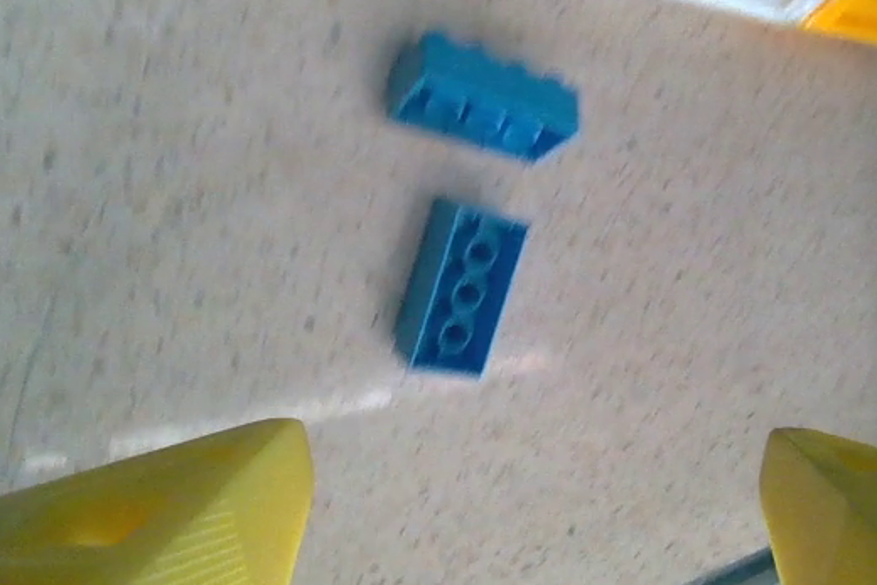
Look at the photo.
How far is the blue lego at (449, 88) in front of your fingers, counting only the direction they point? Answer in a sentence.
It's 142 mm.
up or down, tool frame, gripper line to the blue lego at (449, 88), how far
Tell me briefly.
A correction of 13 mm up.
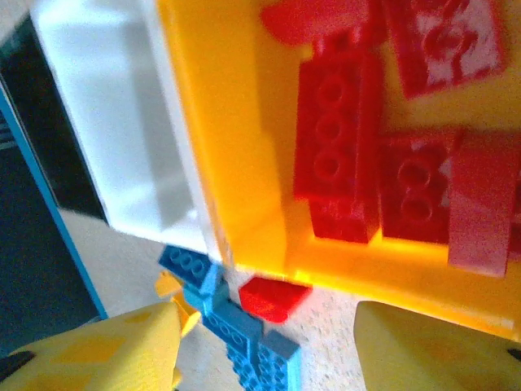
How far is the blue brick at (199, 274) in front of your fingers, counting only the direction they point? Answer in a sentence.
It's 154 mm.
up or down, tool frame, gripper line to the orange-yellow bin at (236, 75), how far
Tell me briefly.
A correction of 60 mm up.
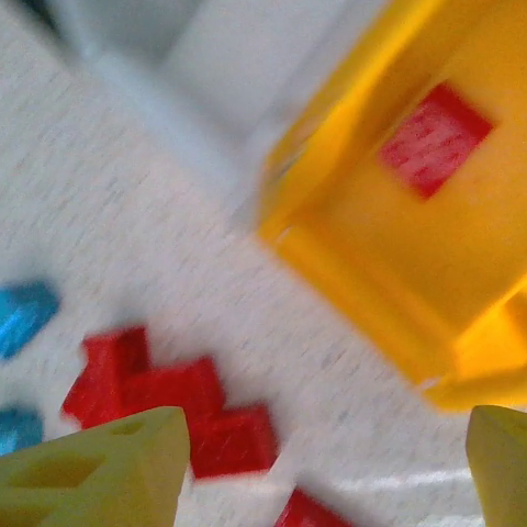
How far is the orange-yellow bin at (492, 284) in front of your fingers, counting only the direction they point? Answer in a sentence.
It's 114 mm.
